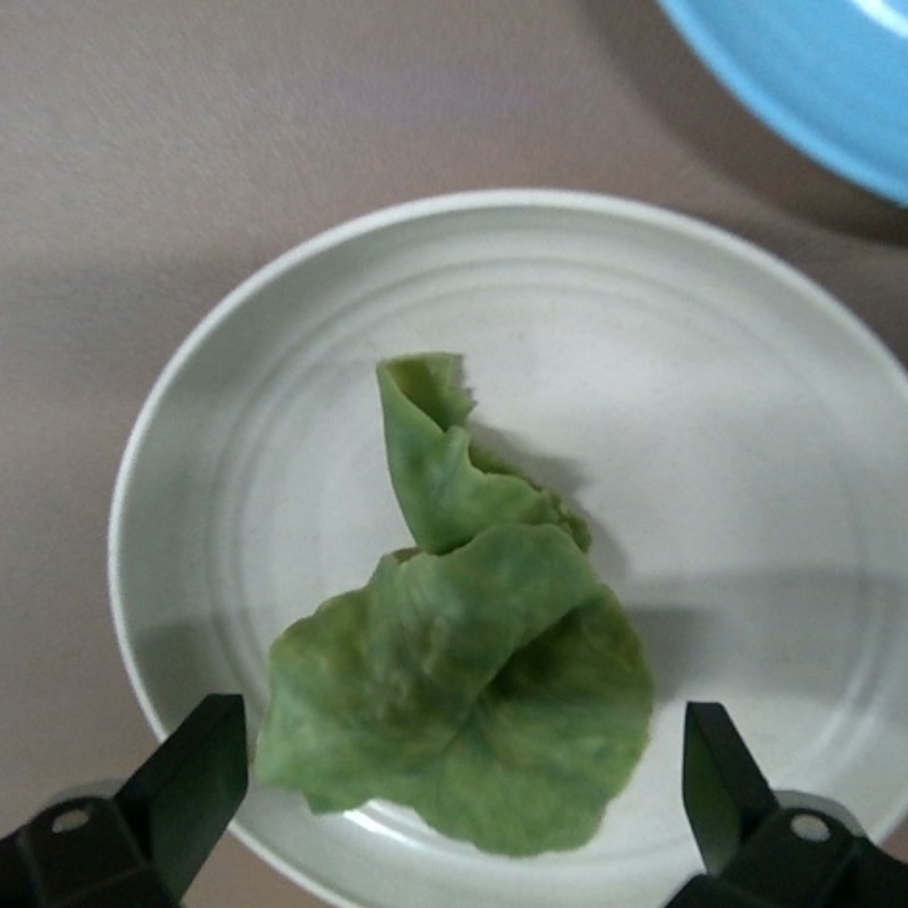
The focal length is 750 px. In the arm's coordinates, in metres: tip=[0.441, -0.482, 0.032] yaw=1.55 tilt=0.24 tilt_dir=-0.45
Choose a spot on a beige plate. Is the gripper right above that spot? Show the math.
Beige plate: at (755, 486)
Spot straight below the gripper: (471, 713)
Gap right in the picture ≈ 0.064 m
Gap up in the picture ≈ 0.049 m
Picture right, in the arm's axes = (cos(yaw), sin(yaw)) = (cos(1.55), sin(1.55)) = (0.021, 1.000)
Picture up, in the arm's axes = (-sin(yaw), cos(yaw)) = (-1.000, 0.021)
Move = gap right · picture right + gap up · picture up = 0.064 · (0.021, 1.000) + 0.049 · (-1.000, 0.021) = (-0.048, 0.065) m
Target = tip + move = (0.441, -0.482) + (-0.048, 0.065) = (0.393, -0.417) m
Distance to move = √((-0.048)² + 0.065²) = 0.081 m
Lined up (within 0.02 m)? 0.081 ≥ 0.02, so no
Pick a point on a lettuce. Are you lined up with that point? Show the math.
Lettuce: at (469, 661)
Spot straight below the gripper: (471, 713)
Gap right in the picture ≈ 0.000 m
Gap up in the picture ≈ 0.015 m
Picture right, in the arm's axes = (cos(yaw), sin(yaw)) = (cos(1.55), sin(1.55)) = (0.021, 1.000)
Picture up, in the arm's axes = (-sin(yaw), cos(yaw)) = (-1.000, 0.021)
Move = gap right · picture right + gap up · picture up = 0.000 · (0.021, 1.000) + 0.015 · (-1.000, 0.021) = (-0.015, 0.000) m
Target = tip + move = (0.441, -0.482) + (-0.015, 0.000) = (0.426, -0.482) m
Distance to move = √((-0.015)² + 0.000²) = 0.015 m
Lined up (within 0.02 m)? 0.015 < 0.02, so yes
